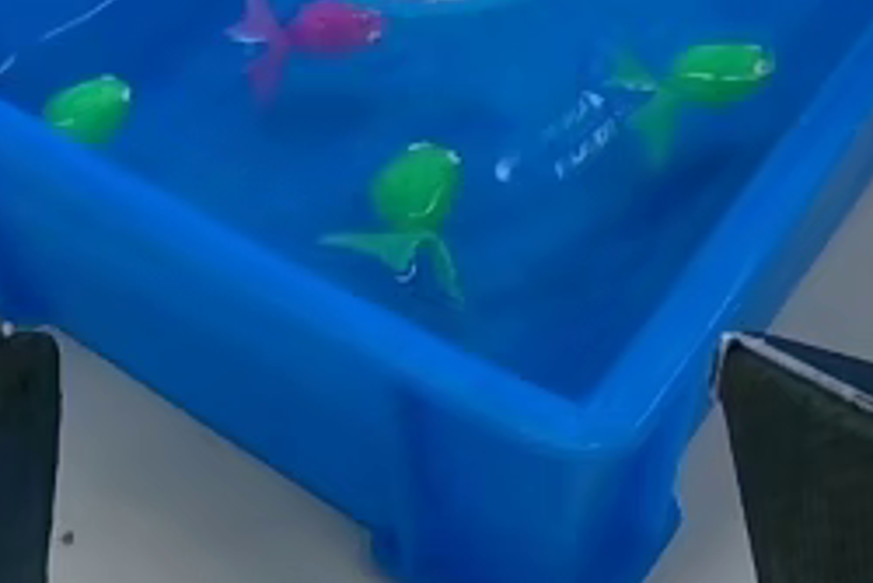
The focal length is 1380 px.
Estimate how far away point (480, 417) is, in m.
0.168
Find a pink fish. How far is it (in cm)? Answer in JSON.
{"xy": [333, 26], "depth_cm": 29.3}
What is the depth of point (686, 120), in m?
0.277
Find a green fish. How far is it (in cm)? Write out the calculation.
Position in the image: (417, 190)
Endpoints: (392, 270), (446, 149)
Size in the image = √((446 - 392)² + (270 - 149)²) = 133 px
Physical size ≈ 2.6 cm
Depth = focal length · physical size / size in the image = 1380 · 2.6 / 133 = 27.0 cm
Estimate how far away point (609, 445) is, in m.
0.163
